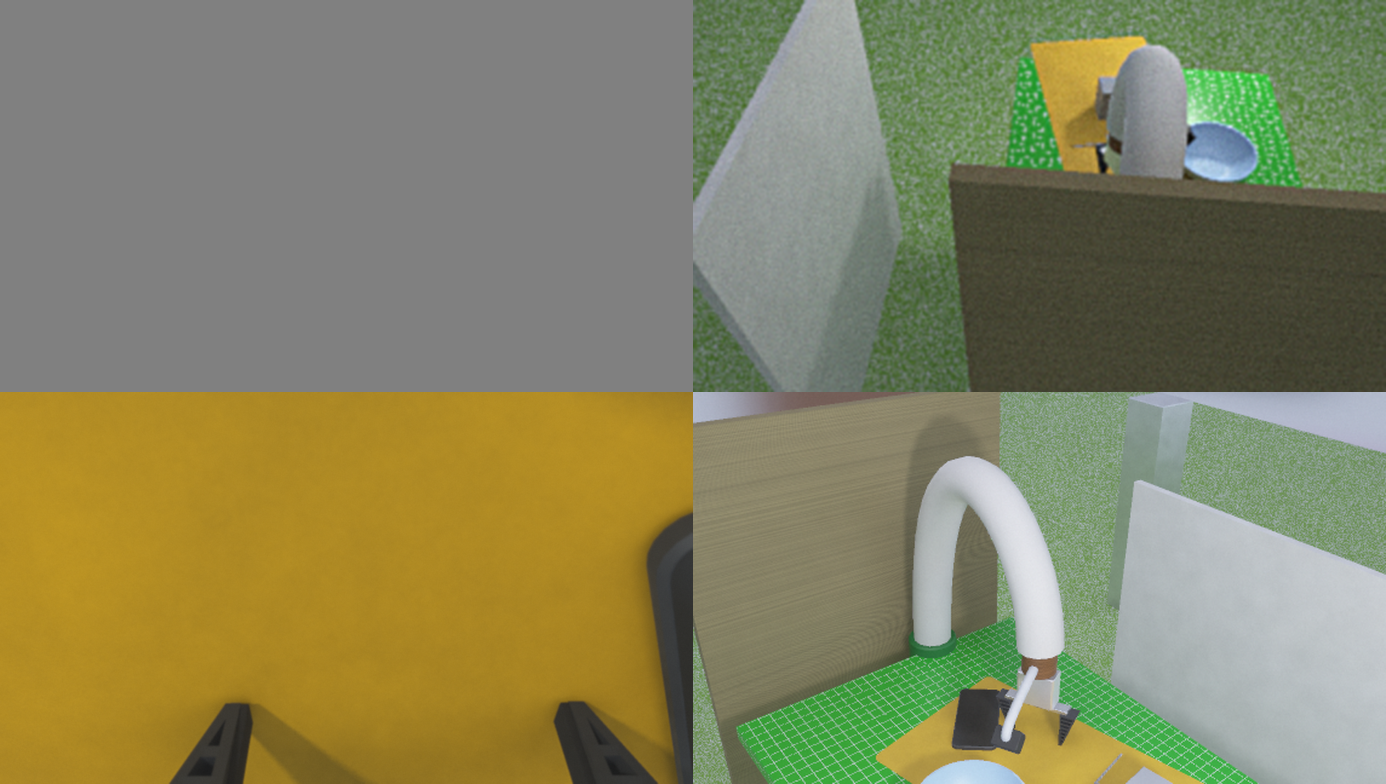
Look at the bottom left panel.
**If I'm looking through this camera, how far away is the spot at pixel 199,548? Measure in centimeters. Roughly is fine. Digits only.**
12

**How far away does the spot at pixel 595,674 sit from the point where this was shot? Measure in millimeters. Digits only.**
137

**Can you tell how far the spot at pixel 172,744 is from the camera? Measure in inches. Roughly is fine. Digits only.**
6

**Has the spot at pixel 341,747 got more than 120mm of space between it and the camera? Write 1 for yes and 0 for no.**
1

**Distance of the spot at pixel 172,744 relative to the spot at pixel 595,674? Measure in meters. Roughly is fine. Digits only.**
0.11

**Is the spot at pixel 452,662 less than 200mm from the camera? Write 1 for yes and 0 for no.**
1

